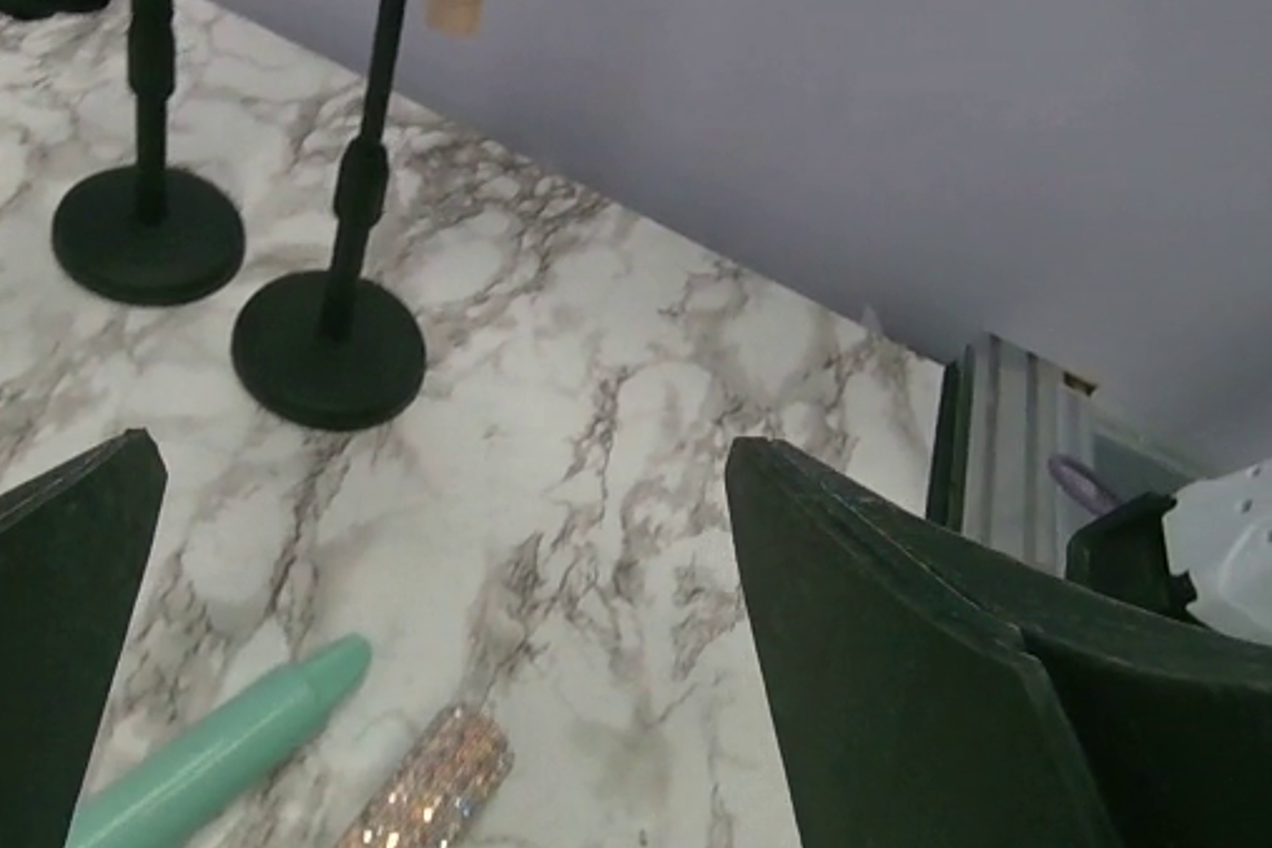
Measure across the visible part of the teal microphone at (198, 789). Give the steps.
Real span ~ 3.3 cm
Edge pixels: (165, 747), (218, 814)
Apparent span = sqrt((218 - 165)**2 + (814 - 747)**2) = 85 px
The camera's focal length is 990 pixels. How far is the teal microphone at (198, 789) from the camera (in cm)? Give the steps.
Depth = focal length * real span / apparent span = 990 * 3.3 / 85 = 38.4 cm
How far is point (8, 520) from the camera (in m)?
0.106
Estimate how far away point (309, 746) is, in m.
0.420
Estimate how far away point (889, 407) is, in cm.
65.9
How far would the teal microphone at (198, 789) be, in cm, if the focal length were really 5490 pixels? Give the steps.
Depth = focal length * real span / apparent span = 5490 * 3.3 / 85 = 213.1 cm
